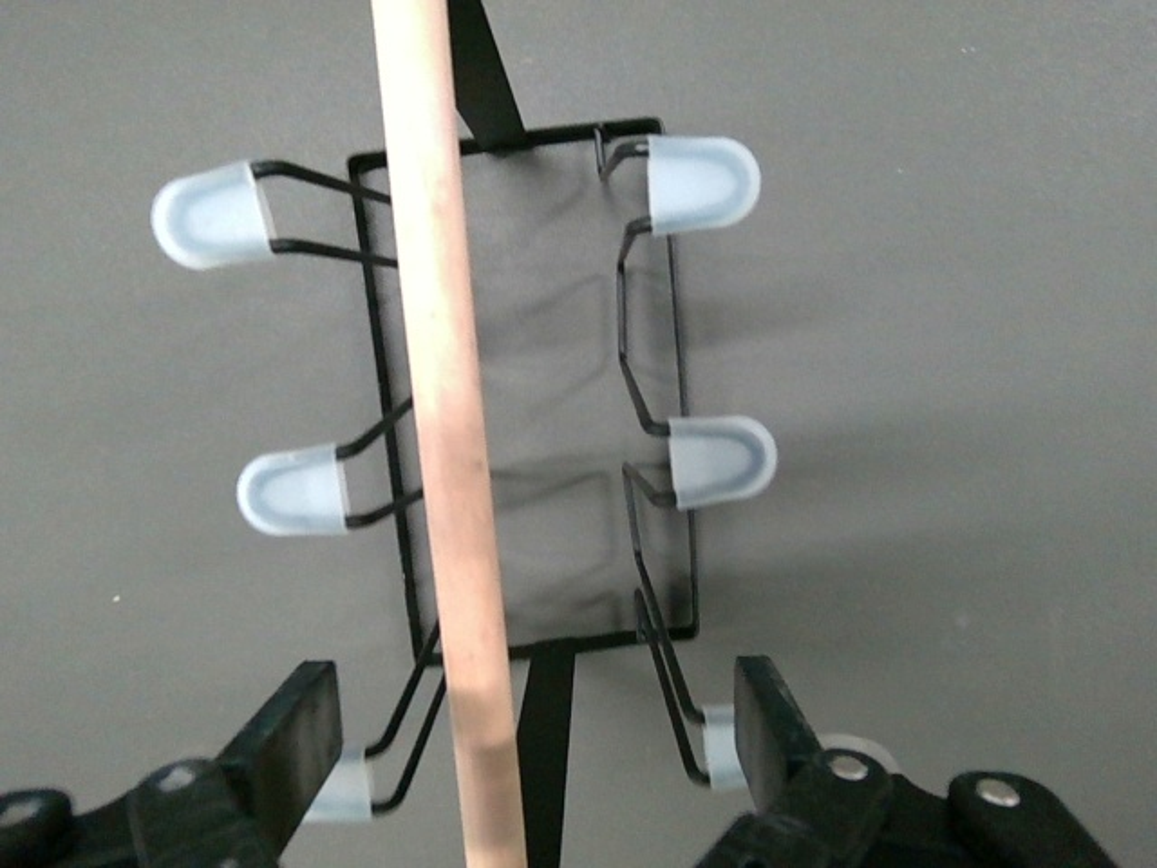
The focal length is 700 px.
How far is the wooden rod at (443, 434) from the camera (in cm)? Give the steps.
Physical span ≈ 1.3 cm
Opposite edges: (418, 437), (485, 430)
Apparent span = √((485 − 418)² + (437 − 430)²) = 67 px
Distance = focal length × physical span / apparent span = 700 × 1.3 / 67 = 13.6 cm
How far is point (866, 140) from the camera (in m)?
0.29
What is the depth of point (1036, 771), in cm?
33.5
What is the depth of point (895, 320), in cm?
30.3
